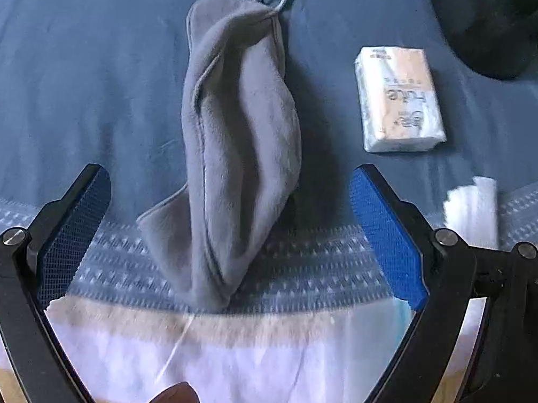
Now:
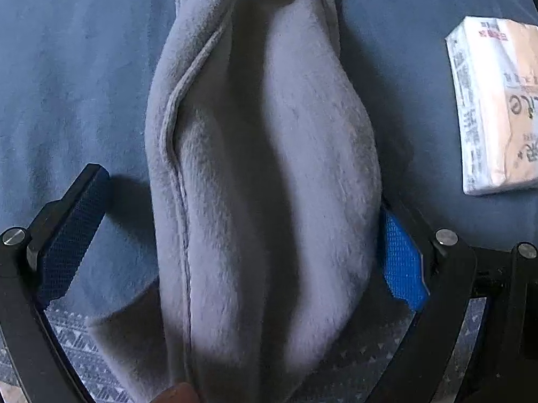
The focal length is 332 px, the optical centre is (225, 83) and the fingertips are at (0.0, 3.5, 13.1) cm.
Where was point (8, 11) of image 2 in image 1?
[70, 41]
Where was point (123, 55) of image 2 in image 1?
[158, 73]
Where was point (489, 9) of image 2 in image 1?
[393, 42]
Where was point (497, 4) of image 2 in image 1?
[400, 38]
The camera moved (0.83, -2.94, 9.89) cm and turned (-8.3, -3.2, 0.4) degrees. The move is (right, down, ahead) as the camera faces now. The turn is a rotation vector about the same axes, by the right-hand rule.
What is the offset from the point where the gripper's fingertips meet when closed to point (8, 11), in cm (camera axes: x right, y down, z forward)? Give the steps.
Same point in image 1: (70, 41)
Lens distortion: too large to triangulate
Depth by eye ≈ 15.5 cm
Right of the camera ≈ -12.3 cm
Down from the camera ≈ -4.1 cm
From the fingertips = (right, down, depth) − fingertips = (-12.3, -4.1, 15.5) − (0.0, 3.5, 13.1) = (-12.3, -7.6, 2.4) cm
Between the fingers? no
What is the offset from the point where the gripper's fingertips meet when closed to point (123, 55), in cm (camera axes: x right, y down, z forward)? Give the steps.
Same point in image 1: (158, 73)
Lens distortion: small
With the camera's turn undone = (158, 73) rotated by (8.3, 3.2, -0.4) degrees = (176, 25)
Parallax in x = 176 − 123 = 53 px
Pixels from centre = 176 − 225 = -49 px
Depth = (focal length × move right − pixels from centre × move ahead) ÷ parallax = (332 × 0.83 − (-49) × 9.89) ÷ 53 = (275.56 − (-484.61)) ÷ 53 = 760.17 ÷ 53 = 14.3 cm
Right of the camera ≈ -4.6 cm
Down from the camera ≈ -1.2 cm
From the fingertips = (right, down, depth) − fingertips = (-4.6, -1.2, 14.3) − (0.0, 3.5, 13.1) = (-4.6, -4.7, 1.2) cm
Between the fingers? no
